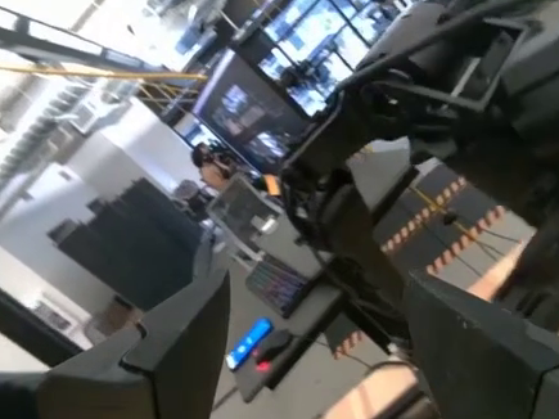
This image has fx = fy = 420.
the spot at pixel (25, 267) distance from viewpoint (feet) = 15
depth to the spot at pixel (23, 129) (feet) = 14
nearer item, the spot at pixel (440, 374) vs the spot at pixel (158, 158) = spot at pixel (440, 374)
farther of the spot at pixel (135, 14) and the spot at pixel (144, 149) = spot at pixel (144, 149)
